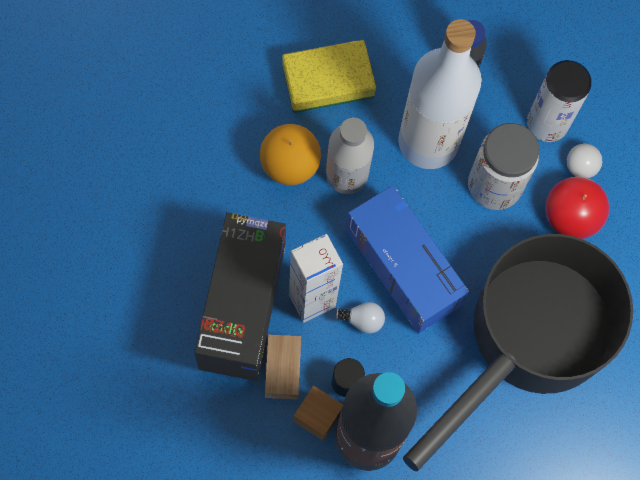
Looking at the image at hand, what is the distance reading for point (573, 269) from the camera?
161.8 centimetres

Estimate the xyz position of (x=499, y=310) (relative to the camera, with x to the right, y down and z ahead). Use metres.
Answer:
(0.214, 0.084, 1.602)

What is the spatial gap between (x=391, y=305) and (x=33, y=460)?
453mm

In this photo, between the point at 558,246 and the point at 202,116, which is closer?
the point at 558,246

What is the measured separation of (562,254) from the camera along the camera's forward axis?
5.216 ft

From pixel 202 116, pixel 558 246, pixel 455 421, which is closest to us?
pixel 455 421

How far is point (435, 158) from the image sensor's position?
162.2cm

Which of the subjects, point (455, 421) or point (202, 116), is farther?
point (202, 116)

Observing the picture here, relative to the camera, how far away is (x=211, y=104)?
5.490 ft

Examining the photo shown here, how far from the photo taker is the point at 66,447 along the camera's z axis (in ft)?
5.056

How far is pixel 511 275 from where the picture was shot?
5.300ft

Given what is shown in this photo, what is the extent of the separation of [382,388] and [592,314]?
43.2 cm

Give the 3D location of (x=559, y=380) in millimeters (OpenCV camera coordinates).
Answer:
(266, 156, 1490)

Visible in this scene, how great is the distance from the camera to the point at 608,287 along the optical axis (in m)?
1.575

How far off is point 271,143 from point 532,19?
1.287ft

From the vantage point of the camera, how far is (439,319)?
1.593 metres

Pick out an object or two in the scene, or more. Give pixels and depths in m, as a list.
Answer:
- ball (584, 160): 1.623 m
- bottle (441, 100): 1.470 m

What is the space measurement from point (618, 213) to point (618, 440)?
0.917ft
